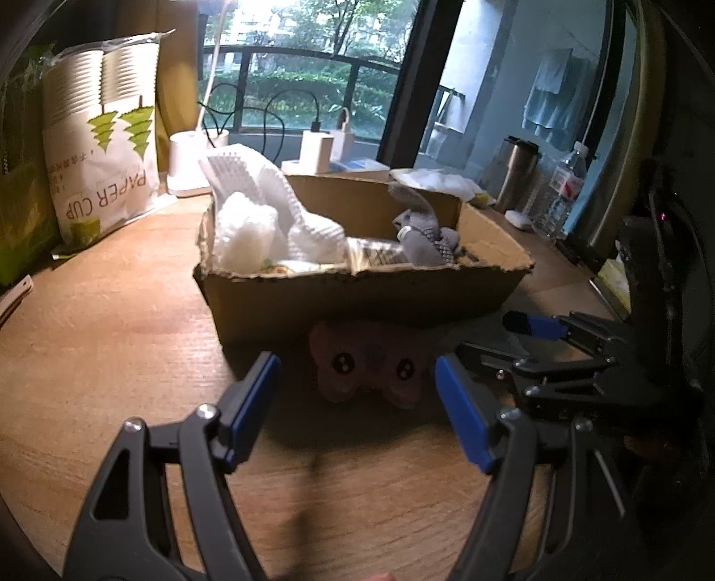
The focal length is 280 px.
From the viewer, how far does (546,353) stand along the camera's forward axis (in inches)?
8.84

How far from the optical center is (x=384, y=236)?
11.34 inches

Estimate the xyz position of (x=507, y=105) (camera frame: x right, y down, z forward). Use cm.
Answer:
(122.1, -145.8, 157.4)

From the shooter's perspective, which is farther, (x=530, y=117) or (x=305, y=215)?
(x=530, y=117)

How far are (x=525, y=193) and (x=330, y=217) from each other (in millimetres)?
483

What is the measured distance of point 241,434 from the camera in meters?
0.070

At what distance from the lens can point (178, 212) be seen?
272 millimetres

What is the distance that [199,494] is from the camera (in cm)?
4.2

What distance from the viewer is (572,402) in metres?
0.091

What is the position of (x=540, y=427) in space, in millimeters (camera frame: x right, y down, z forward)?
(62, 46, 67)

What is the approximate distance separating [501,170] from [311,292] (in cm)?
53.1

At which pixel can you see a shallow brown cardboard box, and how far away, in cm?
(357, 294), 15.6 cm

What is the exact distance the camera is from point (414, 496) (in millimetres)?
118

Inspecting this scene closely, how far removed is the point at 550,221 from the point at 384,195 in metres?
0.424

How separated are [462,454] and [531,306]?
0.218m

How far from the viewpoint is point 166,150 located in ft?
1.085

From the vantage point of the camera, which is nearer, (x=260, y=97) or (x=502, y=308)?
(x=502, y=308)

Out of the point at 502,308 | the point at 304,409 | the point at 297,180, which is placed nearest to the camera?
the point at 304,409
